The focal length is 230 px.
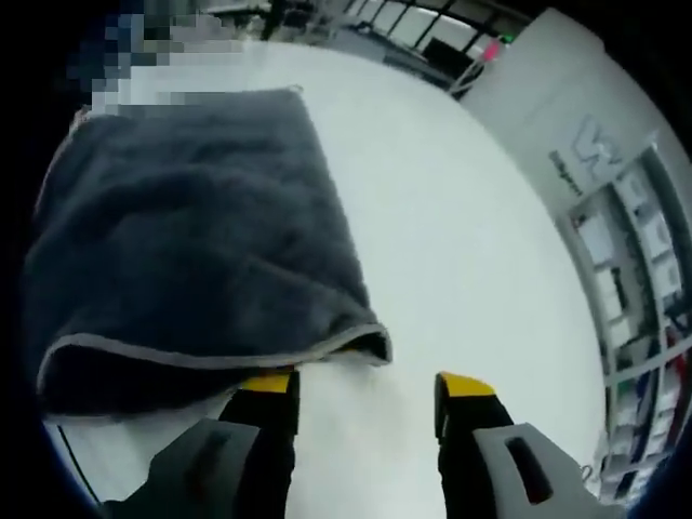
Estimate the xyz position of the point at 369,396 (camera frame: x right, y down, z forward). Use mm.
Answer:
(6, 81, 131)

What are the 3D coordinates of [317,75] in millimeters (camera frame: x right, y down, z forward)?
(-82, -371, 314)

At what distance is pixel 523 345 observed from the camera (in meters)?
0.219

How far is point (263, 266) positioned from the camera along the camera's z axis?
120mm

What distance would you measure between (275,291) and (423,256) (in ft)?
0.441

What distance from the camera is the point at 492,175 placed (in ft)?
1.353

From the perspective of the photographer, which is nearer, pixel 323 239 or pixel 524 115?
pixel 323 239

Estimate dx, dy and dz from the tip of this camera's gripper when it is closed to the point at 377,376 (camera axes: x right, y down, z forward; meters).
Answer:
(0.000, 0.015, 0.011)

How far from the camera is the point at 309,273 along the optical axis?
130 millimetres

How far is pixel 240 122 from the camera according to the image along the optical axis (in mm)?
164

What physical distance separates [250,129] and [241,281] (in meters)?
0.152

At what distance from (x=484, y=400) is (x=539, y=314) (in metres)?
0.294

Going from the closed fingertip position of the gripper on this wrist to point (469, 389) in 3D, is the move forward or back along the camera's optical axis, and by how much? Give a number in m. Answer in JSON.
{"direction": "back", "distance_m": 0.047}

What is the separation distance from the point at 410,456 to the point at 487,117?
9.137 feet

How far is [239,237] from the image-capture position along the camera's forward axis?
0.397 feet

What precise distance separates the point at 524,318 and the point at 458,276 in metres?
0.135

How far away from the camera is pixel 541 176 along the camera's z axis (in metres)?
1.653

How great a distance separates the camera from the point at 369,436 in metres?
0.118

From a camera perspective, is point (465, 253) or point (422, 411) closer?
point (422, 411)

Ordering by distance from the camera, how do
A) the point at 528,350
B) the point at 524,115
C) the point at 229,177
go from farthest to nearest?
the point at 524,115
the point at 528,350
the point at 229,177

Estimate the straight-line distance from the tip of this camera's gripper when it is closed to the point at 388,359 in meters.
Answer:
0.011

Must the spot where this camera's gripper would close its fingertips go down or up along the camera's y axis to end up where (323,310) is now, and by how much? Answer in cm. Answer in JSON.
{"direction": "up", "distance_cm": 3.3}

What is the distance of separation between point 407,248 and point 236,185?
14.6cm

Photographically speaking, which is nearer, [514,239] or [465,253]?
[465,253]

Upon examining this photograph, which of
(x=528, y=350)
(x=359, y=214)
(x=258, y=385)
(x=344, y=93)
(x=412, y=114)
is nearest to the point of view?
(x=258, y=385)

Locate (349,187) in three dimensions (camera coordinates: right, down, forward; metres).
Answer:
(-0.010, -0.075, 0.201)

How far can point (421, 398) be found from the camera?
0.143m
